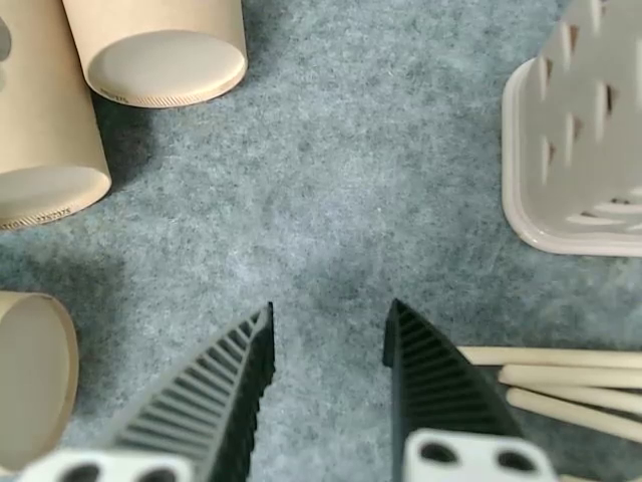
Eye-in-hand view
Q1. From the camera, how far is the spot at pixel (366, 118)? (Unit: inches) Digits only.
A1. 6.3

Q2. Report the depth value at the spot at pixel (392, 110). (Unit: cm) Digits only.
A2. 15.9

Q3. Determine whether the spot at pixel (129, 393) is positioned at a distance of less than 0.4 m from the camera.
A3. Yep.

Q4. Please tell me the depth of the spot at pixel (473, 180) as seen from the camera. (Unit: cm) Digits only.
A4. 15.8

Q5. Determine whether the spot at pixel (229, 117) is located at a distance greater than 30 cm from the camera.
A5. Nope.

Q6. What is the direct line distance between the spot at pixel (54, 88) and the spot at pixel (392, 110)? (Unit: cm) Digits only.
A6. 10.8

